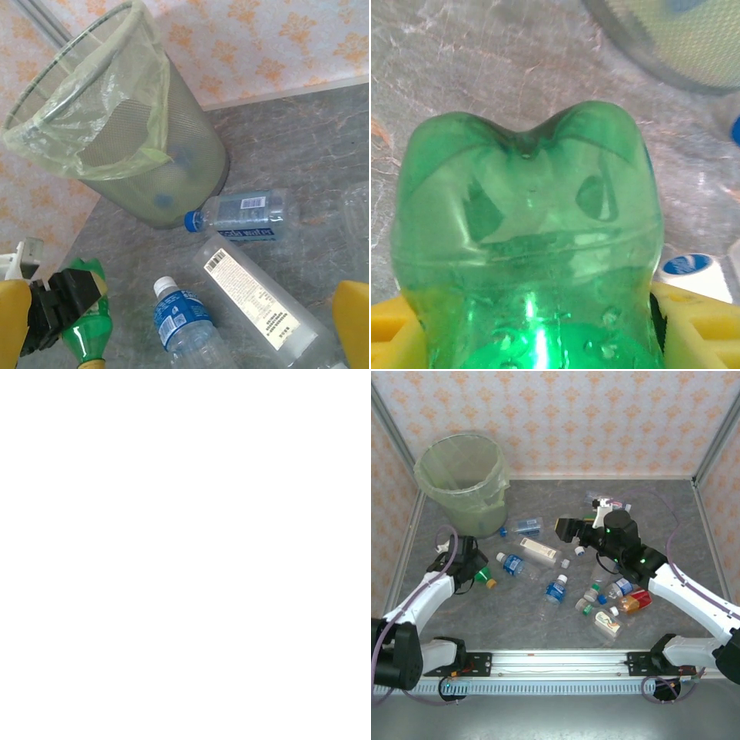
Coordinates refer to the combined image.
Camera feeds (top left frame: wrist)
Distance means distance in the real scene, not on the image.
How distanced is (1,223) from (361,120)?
2.299 ft

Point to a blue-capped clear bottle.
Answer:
(244,215)

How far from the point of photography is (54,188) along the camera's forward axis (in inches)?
28.30

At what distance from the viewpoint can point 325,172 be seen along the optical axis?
1.370 feet

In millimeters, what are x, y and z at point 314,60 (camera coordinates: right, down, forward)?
(227, -215, 520)

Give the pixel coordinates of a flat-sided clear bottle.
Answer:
(255, 296)

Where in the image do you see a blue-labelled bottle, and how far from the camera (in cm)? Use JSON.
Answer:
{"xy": [178, 316], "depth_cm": 34.4}

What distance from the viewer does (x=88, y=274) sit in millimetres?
379

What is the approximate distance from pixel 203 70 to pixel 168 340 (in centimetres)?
52.0

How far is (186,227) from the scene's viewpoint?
454 mm

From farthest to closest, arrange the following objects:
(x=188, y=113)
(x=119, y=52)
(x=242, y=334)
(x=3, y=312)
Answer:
(x=188, y=113)
(x=242, y=334)
(x=119, y=52)
(x=3, y=312)

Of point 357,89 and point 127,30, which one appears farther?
point 357,89

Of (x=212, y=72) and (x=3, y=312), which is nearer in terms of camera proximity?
(x=3, y=312)

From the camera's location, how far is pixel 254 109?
58.6cm

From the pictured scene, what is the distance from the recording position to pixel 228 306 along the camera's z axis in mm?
385

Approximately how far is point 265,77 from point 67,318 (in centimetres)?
52.9

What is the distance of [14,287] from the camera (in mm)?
84

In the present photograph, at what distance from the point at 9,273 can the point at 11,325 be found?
1.092 ft

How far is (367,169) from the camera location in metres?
0.386

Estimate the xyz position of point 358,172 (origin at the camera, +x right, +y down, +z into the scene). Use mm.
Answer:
(226, -16, 390)
